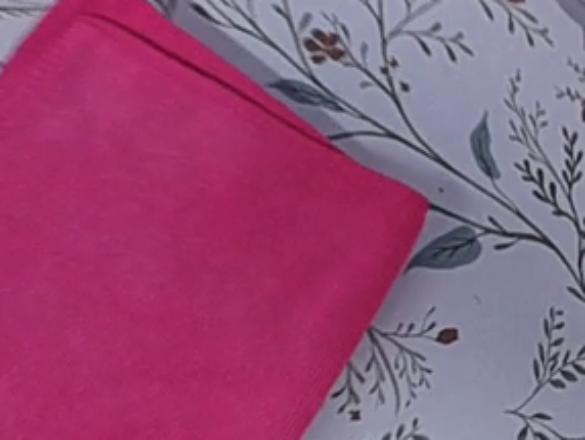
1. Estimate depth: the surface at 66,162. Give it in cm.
22.3 centimetres.
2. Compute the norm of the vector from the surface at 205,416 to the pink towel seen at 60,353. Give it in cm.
5.0 centimetres.
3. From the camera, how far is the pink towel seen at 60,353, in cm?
21.0 centimetres.
